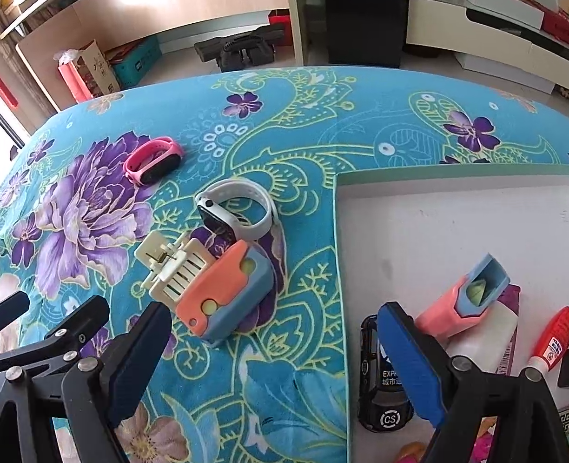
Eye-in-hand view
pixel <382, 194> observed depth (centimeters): 21
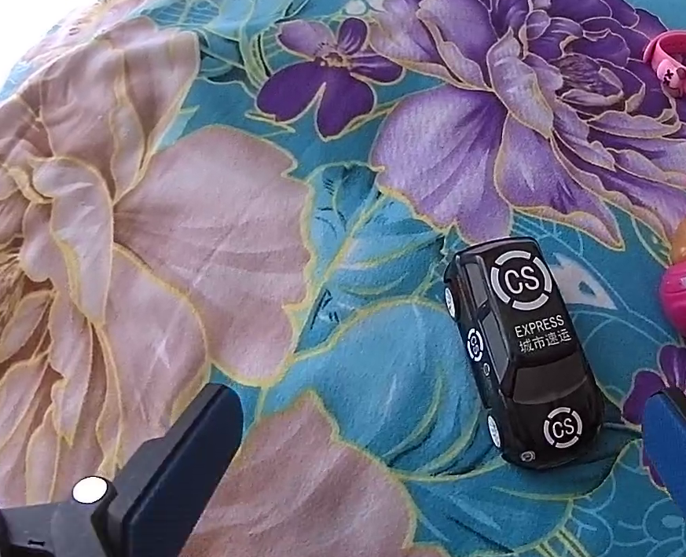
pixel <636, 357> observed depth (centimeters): 14
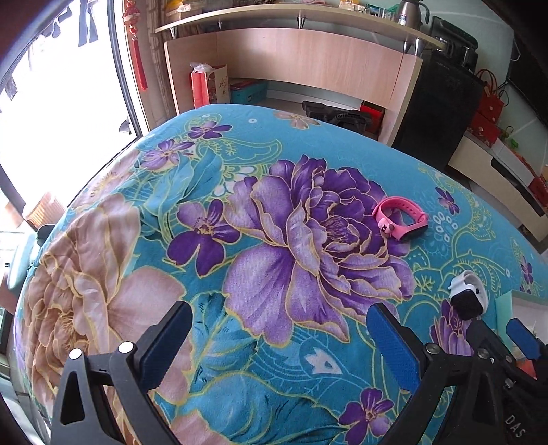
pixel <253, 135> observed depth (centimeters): 27
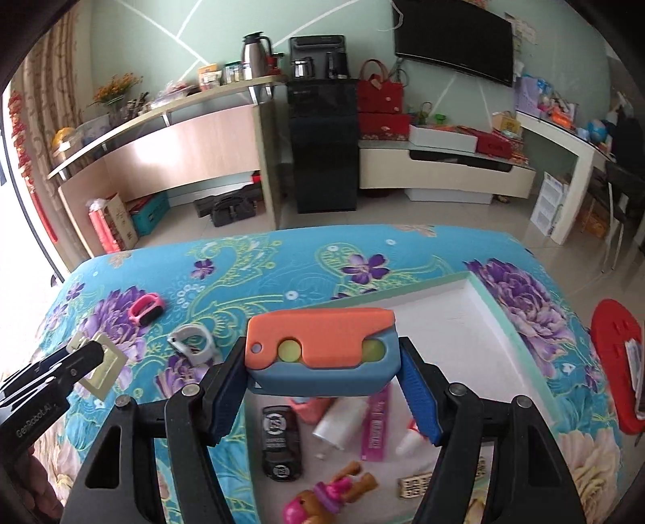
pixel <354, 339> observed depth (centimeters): 10
